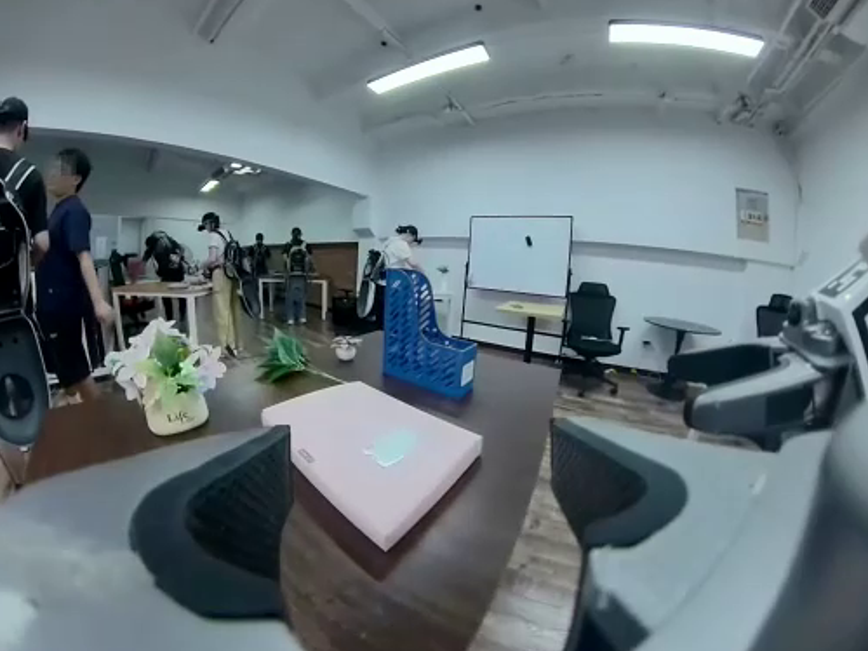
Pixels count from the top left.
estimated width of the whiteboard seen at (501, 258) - 1.120 meters
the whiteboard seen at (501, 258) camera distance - 2.936 meters
